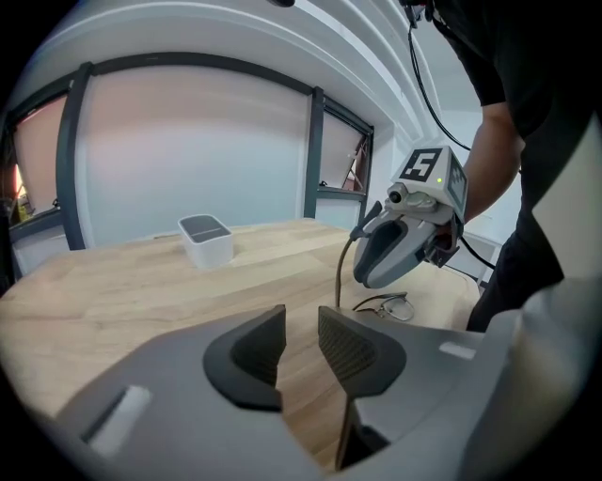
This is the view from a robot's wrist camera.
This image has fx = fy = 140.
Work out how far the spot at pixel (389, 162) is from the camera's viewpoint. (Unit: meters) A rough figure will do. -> 1.42 m.
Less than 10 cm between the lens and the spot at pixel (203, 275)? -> No.
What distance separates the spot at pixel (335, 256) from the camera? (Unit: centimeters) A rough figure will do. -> 37 cm.
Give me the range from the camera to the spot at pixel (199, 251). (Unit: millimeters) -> 243 mm.
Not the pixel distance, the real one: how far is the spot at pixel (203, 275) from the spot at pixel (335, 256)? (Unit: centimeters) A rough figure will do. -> 31 cm.
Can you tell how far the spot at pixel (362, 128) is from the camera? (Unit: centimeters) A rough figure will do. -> 137 cm.
